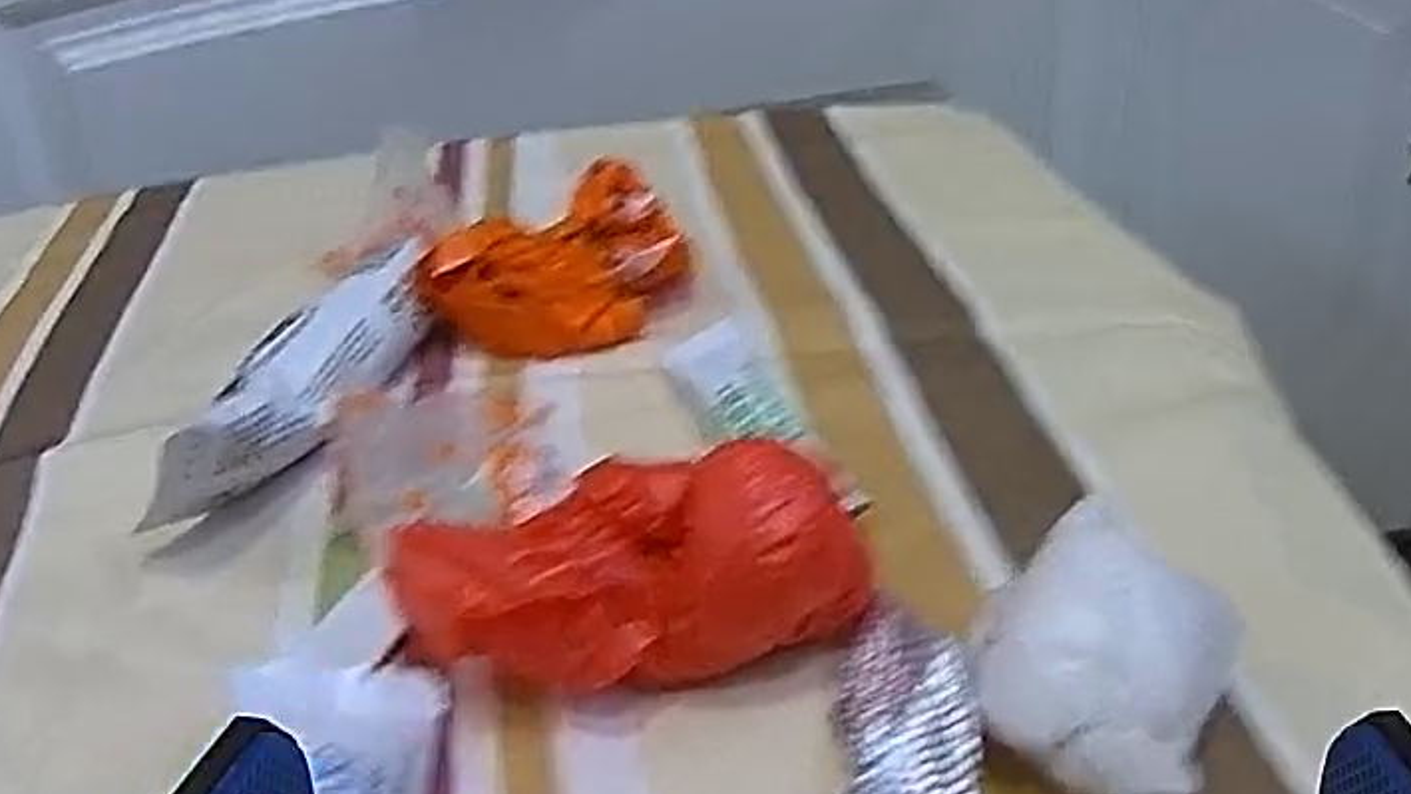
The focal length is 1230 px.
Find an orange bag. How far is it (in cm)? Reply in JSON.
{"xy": [677, 572], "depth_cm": 23.6}
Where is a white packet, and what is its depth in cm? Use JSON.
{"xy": [369, 319], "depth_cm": 33.7}
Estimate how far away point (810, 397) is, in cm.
34.0
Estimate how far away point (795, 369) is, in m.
0.352
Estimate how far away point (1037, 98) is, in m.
0.911
